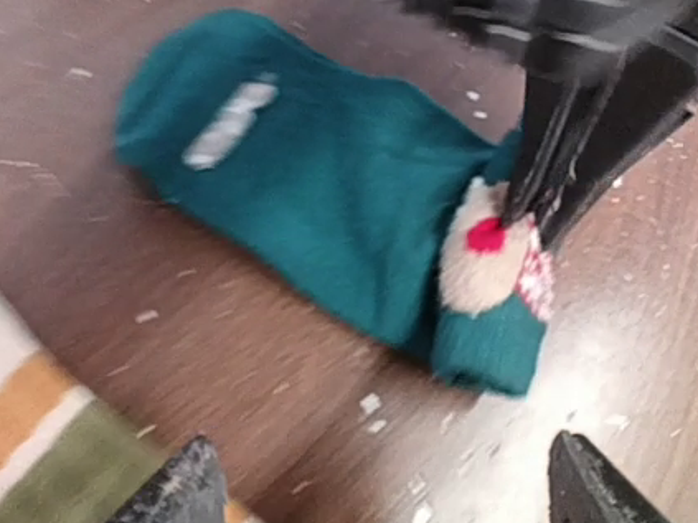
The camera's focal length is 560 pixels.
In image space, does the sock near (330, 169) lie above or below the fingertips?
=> In the picture, the sock near (330, 169) is above the fingertips.
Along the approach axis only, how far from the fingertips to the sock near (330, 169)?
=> It's 10 cm.
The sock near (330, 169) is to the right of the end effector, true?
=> No
